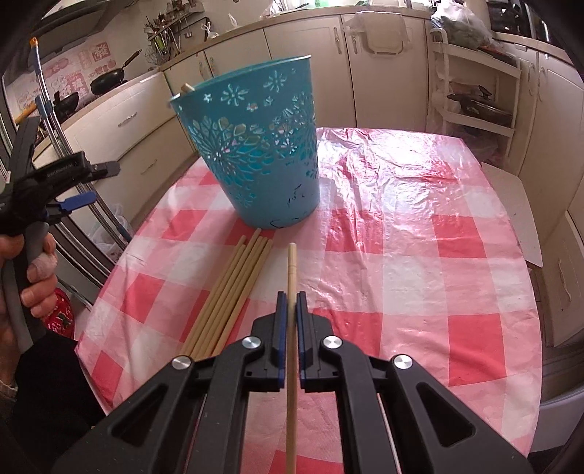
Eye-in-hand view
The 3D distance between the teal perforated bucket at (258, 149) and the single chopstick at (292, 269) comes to 9.5 centimetres.
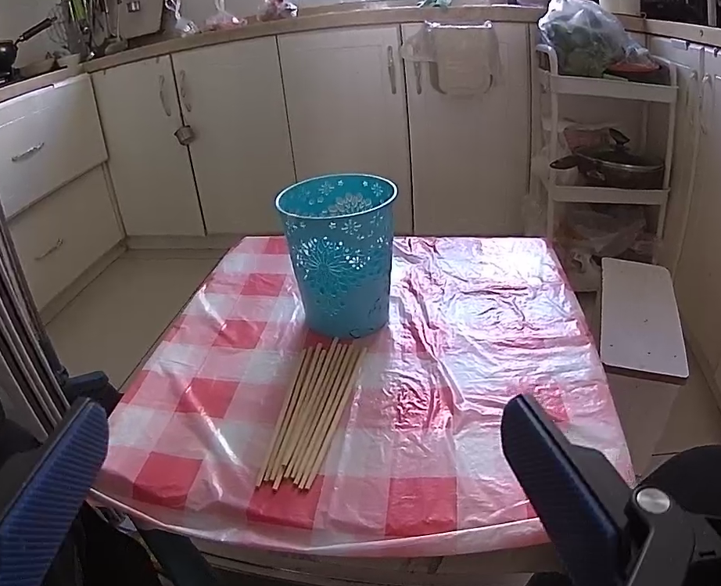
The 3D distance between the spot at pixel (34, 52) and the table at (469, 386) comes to 222.8 centimetres.
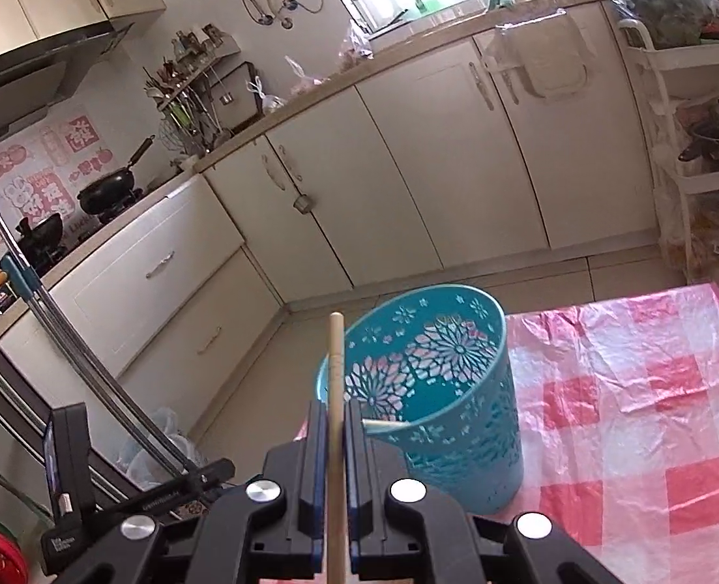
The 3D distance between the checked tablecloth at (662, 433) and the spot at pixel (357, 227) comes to 117.7 centimetres.
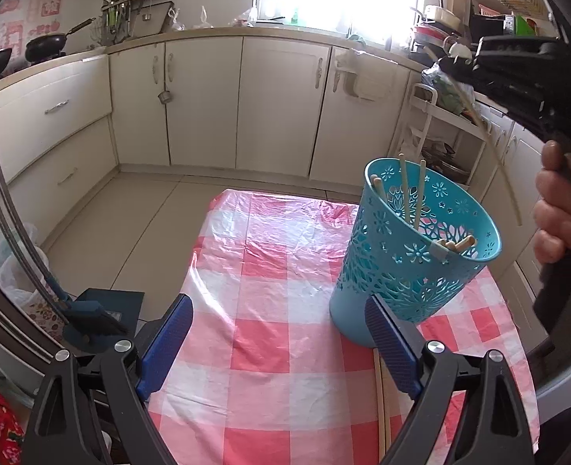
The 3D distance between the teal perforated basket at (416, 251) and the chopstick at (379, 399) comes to 15.7 centimetres.
